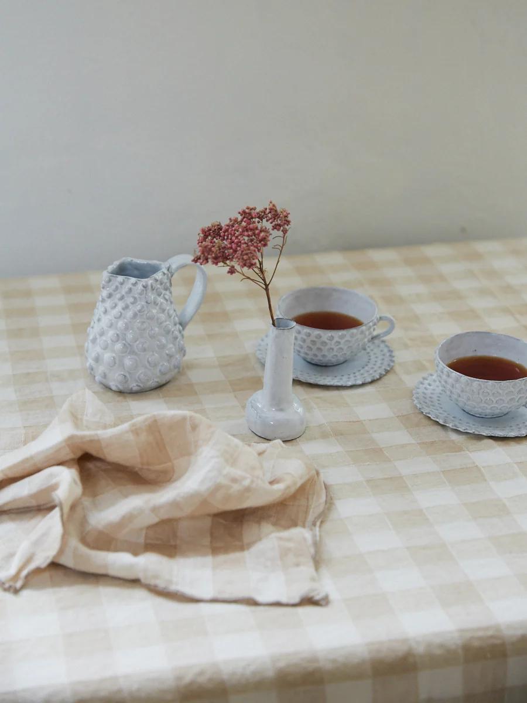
The distance of the white saucer at x=342, y=371 from the dried pink flower at x=246, y=243 is about 29 centimeters.
The depth of the white saucer at x=342, y=371 is 164 centimeters.
The distance between the camera and the white bud vase at x=277, y=389 comes out to 151 centimeters.
The distance from the camera to the dried pink flower at x=246, y=243 is 141 centimeters.
In this photo, of pixel x=232, y=599 and the white ceramic pitcher at x=140, y=324, the one closer to the camera is pixel x=232, y=599.
The second white teacup at x=332, y=338 sits 160 centimeters from the camera.
The front-to-back separation from pixel x=255, y=601 back to pixel x=476, y=88 is 75 centimeters.
Between pixel x=21, y=162 and the vase neck at x=280, y=365, the one that lies farther from the camera is pixel x=21, y=162.
